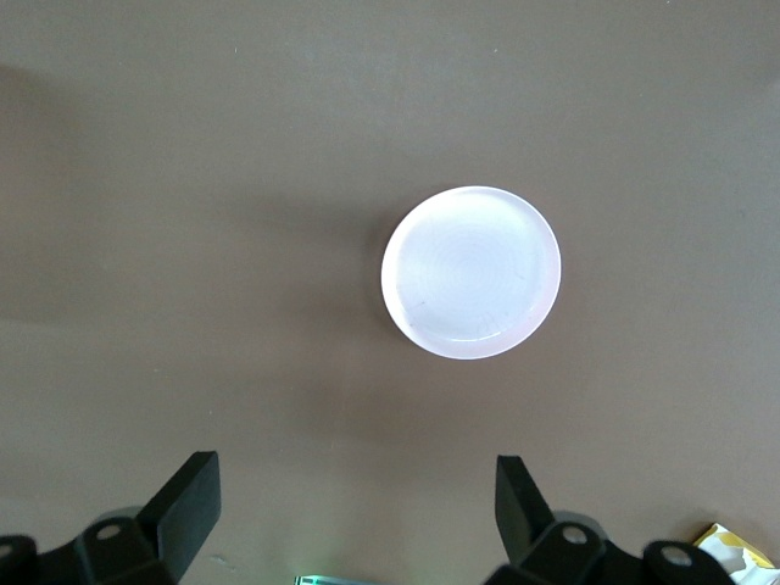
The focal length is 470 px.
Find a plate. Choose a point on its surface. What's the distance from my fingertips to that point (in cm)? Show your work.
Where the fingertips would meet: pixel (362, 466), depth ≈ 16.4 cm
Plate: pixel (472, 258), depth ≈ 49.1 cm
Ahead = object depth − fingertip depth = 49.1 − 16.4 = 32.7 cm
Right of the fingertips ≈ 9.3 cm
Down from the fingertips ≈ -9.7 cm
Straight-line distance = √(ahead² + right² + down²) = √(32.7² + 9.3² + (-9.7)²) = 35.4 cm
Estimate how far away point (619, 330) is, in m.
0.523
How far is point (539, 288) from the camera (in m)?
0.499
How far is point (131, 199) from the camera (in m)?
0.471
